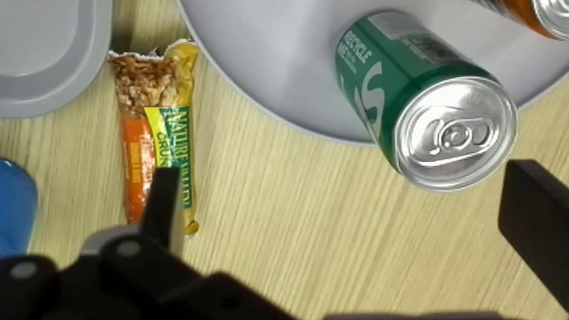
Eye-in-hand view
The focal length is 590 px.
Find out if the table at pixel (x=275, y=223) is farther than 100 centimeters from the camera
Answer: Nope.
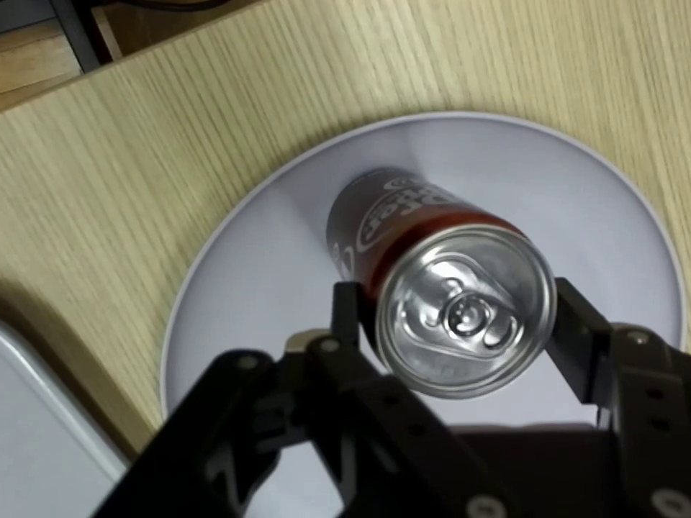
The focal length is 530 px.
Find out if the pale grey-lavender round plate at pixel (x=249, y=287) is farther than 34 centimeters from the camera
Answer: Nope.
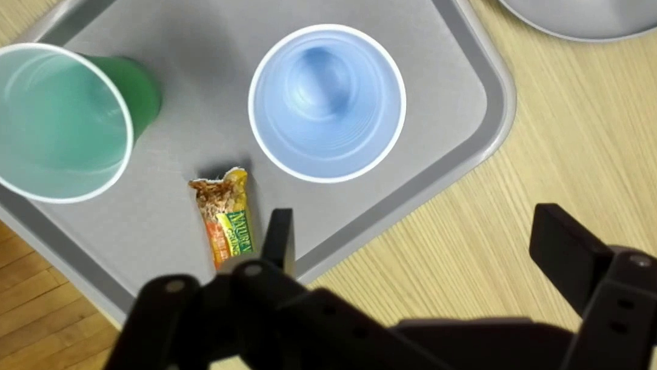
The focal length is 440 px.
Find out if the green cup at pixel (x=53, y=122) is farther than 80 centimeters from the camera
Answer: Nope.
